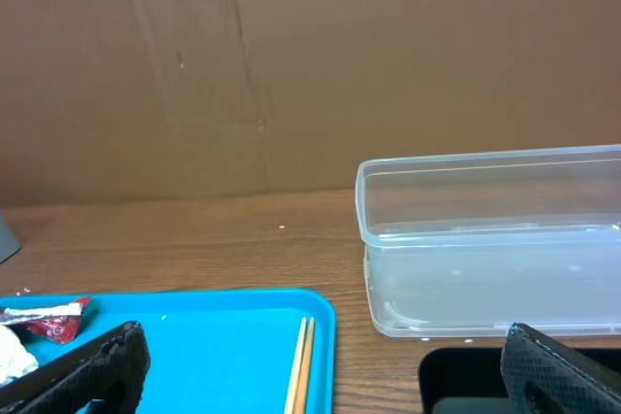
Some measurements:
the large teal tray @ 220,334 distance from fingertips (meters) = 0.295
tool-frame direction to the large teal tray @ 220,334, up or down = down
